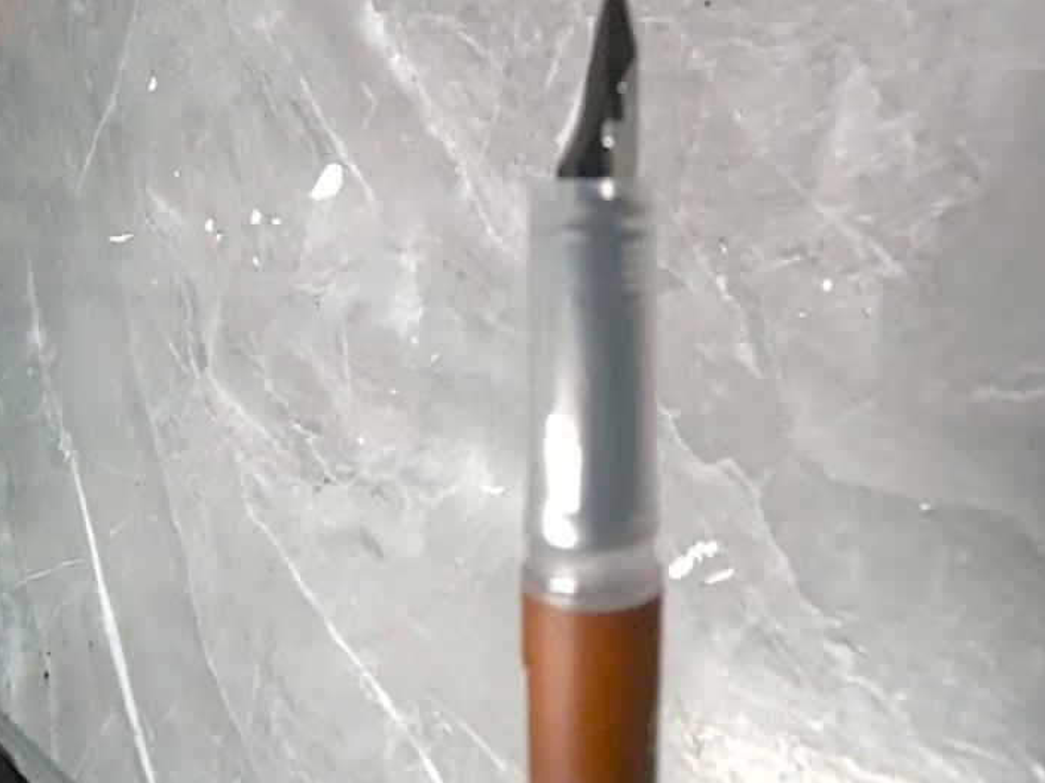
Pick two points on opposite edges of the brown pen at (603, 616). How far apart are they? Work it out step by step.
Physical span ≈ 1.0 cm
Edges: (523, 616), (659, 616)
Span in pixels = 659 - 523 = 136 px
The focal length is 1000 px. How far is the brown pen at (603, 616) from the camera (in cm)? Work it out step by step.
Distance = focal length × physical span / span in pixels = 1000 × 1.0 / 136 = 7.4 cm
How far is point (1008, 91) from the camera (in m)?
0.15
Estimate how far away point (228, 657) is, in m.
0.28
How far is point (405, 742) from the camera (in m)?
0.23
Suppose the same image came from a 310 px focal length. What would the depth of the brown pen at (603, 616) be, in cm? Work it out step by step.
Distance = focal length × physical span / span in pixels = 310 × 1.0 / 136 = 2.3 cm
